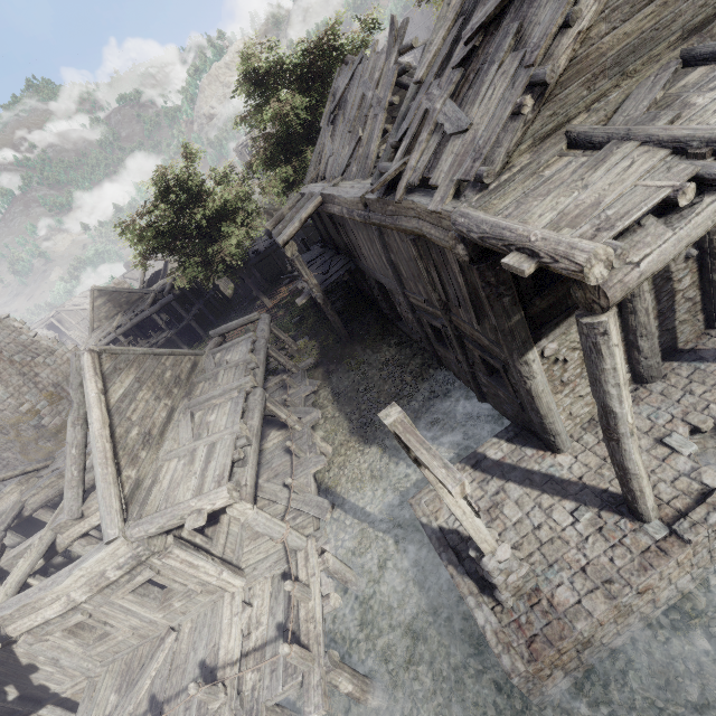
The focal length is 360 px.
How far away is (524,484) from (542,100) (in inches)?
285

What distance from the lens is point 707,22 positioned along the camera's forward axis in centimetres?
584

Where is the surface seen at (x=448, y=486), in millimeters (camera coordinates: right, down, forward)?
(876, 1246, 3482)

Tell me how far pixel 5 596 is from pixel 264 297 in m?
21.9

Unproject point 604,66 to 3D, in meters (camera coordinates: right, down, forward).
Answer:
(3.81, -4.51, 5.54)

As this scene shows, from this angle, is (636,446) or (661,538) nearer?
(636,446)

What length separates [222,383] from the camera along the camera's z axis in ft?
40.7

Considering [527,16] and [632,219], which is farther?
[527,16]

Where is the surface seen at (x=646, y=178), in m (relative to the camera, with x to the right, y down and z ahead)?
(3.62, -2.26, 4.50)

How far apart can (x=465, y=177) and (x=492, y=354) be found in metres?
3.79

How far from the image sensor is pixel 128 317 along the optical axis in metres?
31.7

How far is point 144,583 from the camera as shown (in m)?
8.91

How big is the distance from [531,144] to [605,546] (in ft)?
23.0

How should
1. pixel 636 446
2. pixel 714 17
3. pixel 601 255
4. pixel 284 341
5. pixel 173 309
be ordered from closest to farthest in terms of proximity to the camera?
pixel 601 255 → pixel 636 446 → pixel 714 17 → pixel 284 341 → pixel 173 309

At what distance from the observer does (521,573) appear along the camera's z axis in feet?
20.8

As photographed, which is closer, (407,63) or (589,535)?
(589,535)

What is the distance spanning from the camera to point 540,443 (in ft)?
28.0

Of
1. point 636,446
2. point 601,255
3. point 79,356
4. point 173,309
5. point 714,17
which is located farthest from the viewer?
point 173,309

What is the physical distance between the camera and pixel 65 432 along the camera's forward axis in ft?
73.8

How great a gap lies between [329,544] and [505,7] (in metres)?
13.1

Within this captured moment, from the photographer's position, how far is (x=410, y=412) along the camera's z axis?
12891mm

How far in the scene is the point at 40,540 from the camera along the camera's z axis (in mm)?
10336

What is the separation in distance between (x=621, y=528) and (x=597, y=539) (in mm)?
453
